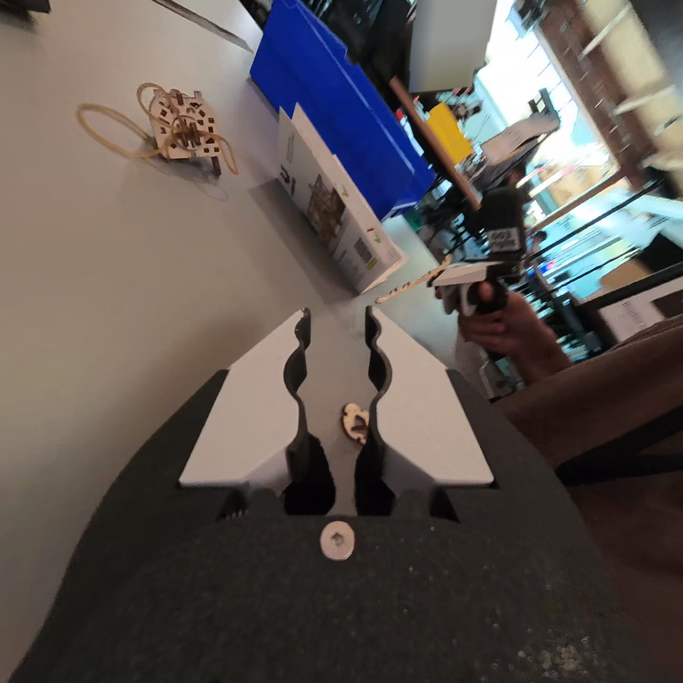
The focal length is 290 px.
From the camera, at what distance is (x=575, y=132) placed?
4.965 metres

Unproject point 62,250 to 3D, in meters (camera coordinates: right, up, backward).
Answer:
(-0.139, 0.045, -0.142)

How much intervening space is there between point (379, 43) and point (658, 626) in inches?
91.43

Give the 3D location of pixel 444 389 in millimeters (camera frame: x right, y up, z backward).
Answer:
(32, -15, -87)

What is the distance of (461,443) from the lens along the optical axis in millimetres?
71

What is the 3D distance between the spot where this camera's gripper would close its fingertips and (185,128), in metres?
0.185

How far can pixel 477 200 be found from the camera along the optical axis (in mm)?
1463

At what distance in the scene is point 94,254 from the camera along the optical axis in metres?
0.152

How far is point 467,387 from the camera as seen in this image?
88 mm

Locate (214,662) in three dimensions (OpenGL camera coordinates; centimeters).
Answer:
(-1.7, -4.2, -3.8)

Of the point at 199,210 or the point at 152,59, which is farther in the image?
the point at 152,59

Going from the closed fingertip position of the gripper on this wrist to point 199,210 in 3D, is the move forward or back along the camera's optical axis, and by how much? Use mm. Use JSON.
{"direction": "forward", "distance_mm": 67}

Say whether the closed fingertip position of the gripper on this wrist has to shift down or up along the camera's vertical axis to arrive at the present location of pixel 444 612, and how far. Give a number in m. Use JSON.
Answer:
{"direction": "down", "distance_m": 0.054}

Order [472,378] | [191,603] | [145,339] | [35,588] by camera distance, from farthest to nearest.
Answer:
1. [472,378]
2. [145,339]
3. [35,588]
4. [191,603]

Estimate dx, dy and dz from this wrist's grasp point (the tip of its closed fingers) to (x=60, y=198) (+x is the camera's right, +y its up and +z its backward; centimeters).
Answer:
(-15.0, 6.2, -0.1)

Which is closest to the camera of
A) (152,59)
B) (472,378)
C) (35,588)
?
(35,588)

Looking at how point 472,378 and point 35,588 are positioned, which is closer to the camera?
point 35,588

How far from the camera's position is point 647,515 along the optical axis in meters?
0.219

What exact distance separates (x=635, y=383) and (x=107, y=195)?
44.3cm

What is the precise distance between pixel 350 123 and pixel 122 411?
424mm

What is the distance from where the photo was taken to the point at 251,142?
327 millimetres

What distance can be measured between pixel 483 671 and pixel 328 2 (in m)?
4.087

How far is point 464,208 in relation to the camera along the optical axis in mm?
1679

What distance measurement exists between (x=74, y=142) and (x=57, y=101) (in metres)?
0.032

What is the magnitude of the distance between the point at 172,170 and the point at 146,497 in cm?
24.5

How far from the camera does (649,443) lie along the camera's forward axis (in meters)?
0.239

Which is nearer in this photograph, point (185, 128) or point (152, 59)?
point (185, 128)
